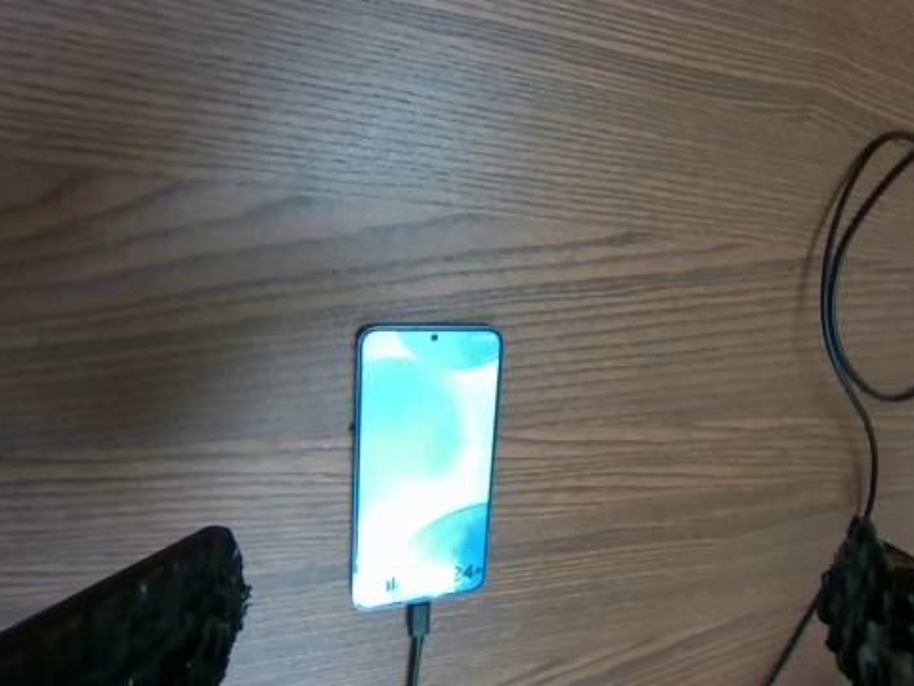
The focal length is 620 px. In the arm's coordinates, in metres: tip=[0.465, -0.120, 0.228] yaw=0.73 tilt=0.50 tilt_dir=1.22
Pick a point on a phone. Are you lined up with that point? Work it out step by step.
Phone: pixel (427, 374)
Where the gripper would land: (336, 311)
Error right in the image ≈ 0.042 m
Error up in the image ≈ -0.034 m
Image right, in the arm's axes = (cos(yaw), sin(yaw)) = (cos(0.73), sin(0.73)) = (0.745, 0.667)
Image up, in the arm's axes = (-sin(yaw), cos(yaw)) = (-0.667, 0.745)
Move = error right * image right + error up * image up = 0.042 * (0.745, 0.667) + (-0.034) * (-0.667, 0.745) = (0.054, 0.003) m
New position = tip + move = (0.465, -0.120) + (0.054, 0.003) = (0.519, -0.117) m
Distance to move = sqrt(0.054^2 + 0.003^2) = 0.054 m
Lined up (within 0.02 m)? 0.054 >= 0.02, so no
